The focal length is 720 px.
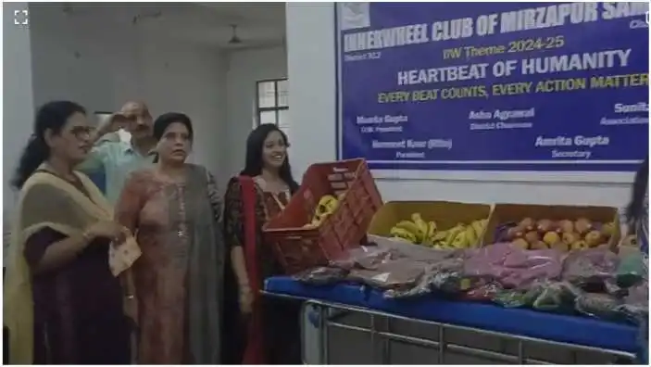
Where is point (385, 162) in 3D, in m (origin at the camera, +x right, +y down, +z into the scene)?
(0.17, -0.06, 2.05)

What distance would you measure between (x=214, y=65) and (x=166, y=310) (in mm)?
692

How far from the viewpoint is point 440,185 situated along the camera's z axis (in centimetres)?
200

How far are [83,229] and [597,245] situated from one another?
132 centimetres

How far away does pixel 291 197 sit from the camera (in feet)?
6.73

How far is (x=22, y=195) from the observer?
1908 millimetres

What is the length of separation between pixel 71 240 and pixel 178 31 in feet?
2.07

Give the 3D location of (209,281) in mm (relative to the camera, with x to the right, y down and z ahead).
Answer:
(-328, 277, 2047)

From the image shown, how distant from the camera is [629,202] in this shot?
1.76m

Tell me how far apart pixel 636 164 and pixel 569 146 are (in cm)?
16

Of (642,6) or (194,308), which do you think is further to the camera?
(194,308)

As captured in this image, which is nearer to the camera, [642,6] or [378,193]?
[642,6]

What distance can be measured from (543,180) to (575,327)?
1.56 ft

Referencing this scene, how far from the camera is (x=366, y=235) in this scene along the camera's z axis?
2041 mm

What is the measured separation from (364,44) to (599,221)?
31.0 inches

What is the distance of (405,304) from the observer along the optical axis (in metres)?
1.74

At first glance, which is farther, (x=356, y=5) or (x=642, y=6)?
(x=356, y=5)

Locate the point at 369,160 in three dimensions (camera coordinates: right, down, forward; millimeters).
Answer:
(125, -65, 2068)

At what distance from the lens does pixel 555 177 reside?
1.84 m

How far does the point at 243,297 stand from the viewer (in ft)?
6.77

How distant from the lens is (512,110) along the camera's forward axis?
1.87 m
